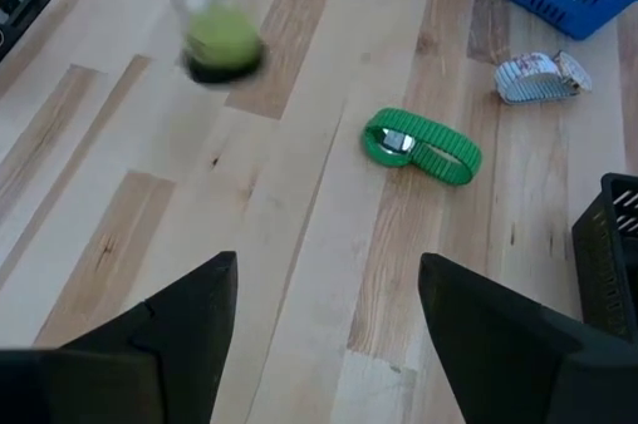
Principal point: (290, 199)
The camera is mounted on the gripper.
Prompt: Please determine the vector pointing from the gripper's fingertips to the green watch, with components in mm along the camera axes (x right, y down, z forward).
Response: [73, -62, 186]

